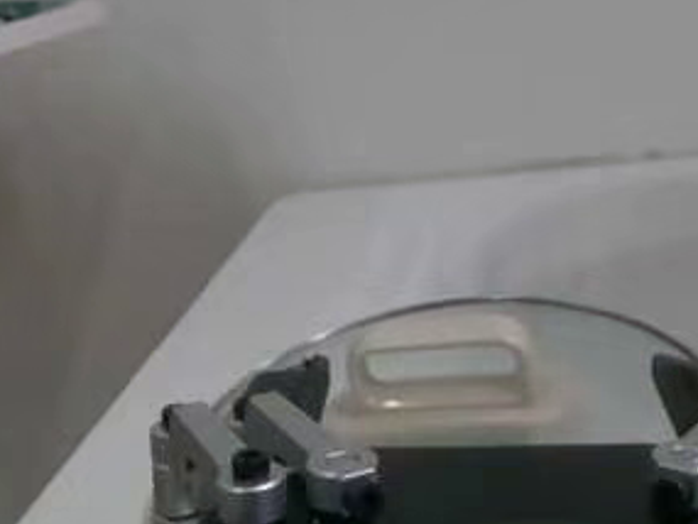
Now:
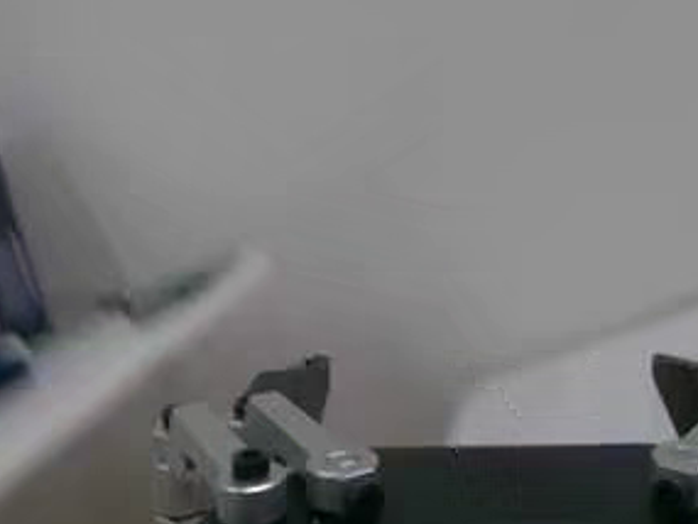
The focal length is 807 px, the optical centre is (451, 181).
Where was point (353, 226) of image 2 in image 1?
[202, 10]
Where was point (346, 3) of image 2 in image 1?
out of view
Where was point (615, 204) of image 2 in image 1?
[463, 61]
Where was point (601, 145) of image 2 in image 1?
[466, 0]
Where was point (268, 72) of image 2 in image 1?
out of view
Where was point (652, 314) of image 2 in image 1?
[467, 173]
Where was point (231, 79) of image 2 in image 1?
out of view
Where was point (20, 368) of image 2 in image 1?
out of view
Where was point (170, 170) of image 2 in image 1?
out of view
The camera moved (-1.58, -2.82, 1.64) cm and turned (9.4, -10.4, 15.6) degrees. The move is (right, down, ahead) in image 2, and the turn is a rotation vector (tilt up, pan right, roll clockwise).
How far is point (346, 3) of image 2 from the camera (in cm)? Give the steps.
In image 1: out of view, so can't triangulate
Estimated depth ≈ 71.8 cm
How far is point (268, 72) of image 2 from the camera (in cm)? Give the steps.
In image 1: out of view, so can't triangulate
Estimated depth ≈ 74.8 cm
